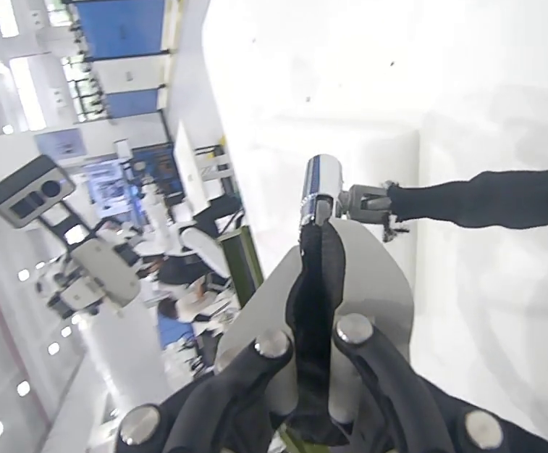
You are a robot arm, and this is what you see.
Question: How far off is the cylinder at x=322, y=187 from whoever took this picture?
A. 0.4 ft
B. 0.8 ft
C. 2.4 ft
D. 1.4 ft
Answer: A

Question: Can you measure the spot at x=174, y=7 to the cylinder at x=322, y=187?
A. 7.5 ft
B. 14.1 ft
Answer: B

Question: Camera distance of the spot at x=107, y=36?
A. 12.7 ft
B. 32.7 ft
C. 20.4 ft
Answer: A

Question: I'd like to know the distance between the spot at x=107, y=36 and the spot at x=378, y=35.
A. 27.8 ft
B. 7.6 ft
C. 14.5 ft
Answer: C

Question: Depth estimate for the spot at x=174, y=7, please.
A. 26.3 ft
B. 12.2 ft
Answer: B

